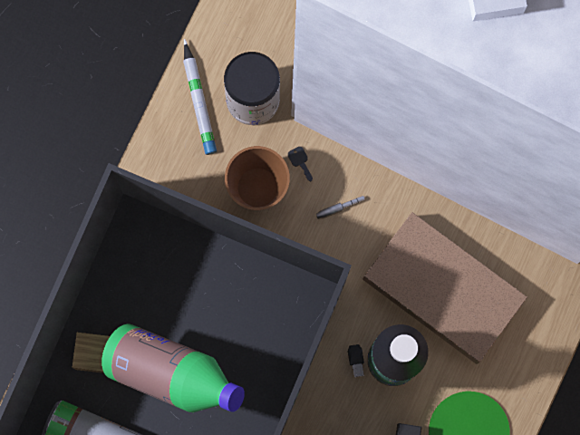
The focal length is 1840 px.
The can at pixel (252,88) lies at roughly two hundred sixteen centimetres from the camera.
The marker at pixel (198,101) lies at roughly two hundred twenty-seven centimetres from the camera.
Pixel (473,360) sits two hundred twenty-two centimetres from the camera.
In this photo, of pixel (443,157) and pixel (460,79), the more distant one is pixel (443,157).
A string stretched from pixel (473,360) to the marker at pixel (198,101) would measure forty-six centimetres.
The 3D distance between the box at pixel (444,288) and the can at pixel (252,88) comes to thirty-three centimetres.
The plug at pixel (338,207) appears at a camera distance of two hundred twenty-five centimetres.
